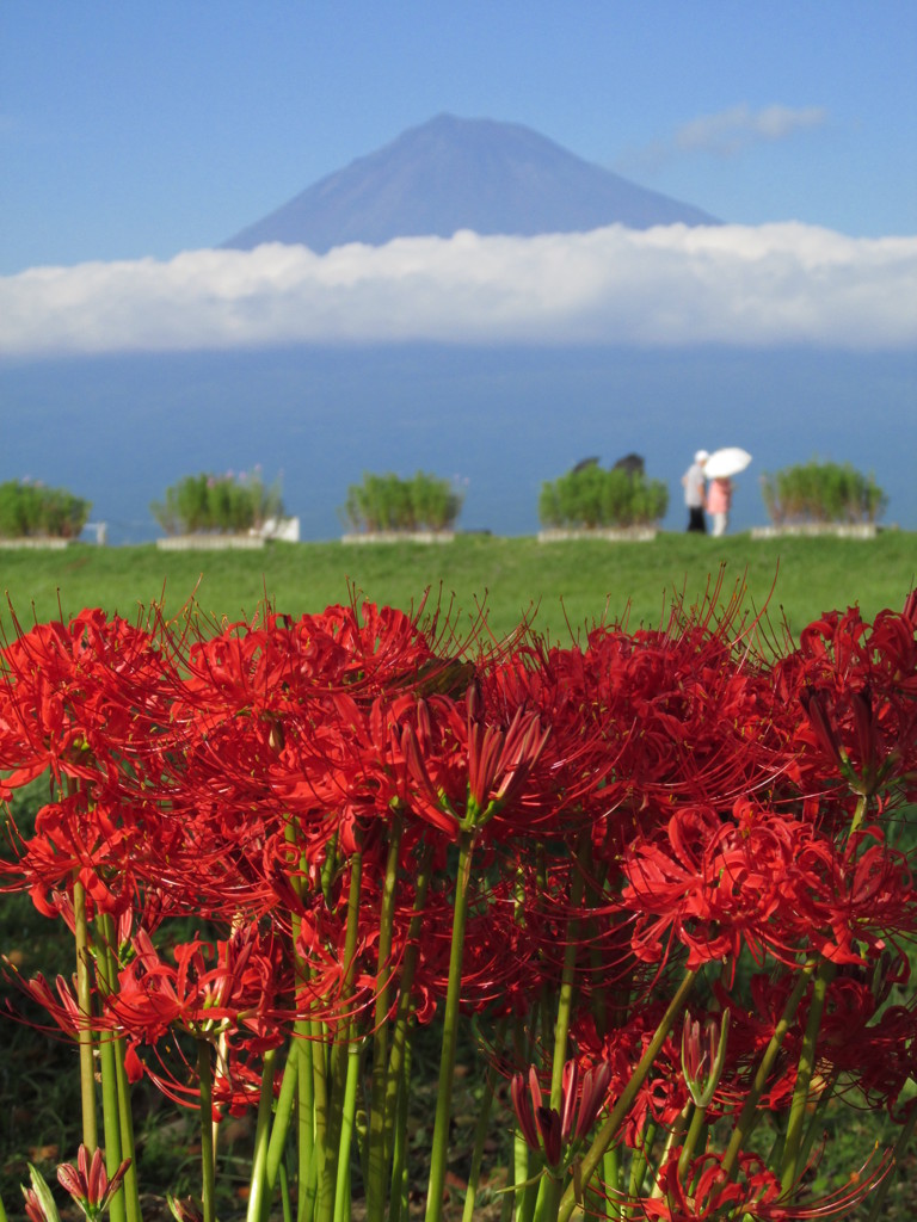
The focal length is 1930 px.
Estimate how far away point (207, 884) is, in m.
1.64
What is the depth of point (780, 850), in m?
1.58
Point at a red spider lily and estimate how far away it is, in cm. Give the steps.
Pixel: (198, 988)
Edge pixels: (105, 1000), (276, 980)
Apparent size = sqrt((276 - 105)^2 + (1000 - 980)^2) = 172 px
Actual size ≈ 14.4 cm
Depth = focal length * actual size / apparent size = 1930 * 14.4 / 172 = 161.6 cm
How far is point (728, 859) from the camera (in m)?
1.57
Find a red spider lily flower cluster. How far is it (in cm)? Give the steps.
Pixel: (570, 1112)
Edge pixels: (524, 1137), (610, 1068)
Apparent size = sqrt((610 - 524)^2 + (1137 - 1068)^2) = 110 px
Actual size ≈ 9.0 cm
Depth = focal length * actual size / apparent size = 1930 * 9.0 / 110 = 157.9 cm
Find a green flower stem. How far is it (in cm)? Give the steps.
Pixel: (406, 1013)
Edge pixels: (392, 1201), (428, 845)
Apparent size = sqrt((428 - 392)^2 + (1201 - 845)^2) = 358 px
Actual size ≈ 30.3 cm
Depth = focal length * actual size / apparent size = 1930 * 30.3 / 358 = 163.3 cm
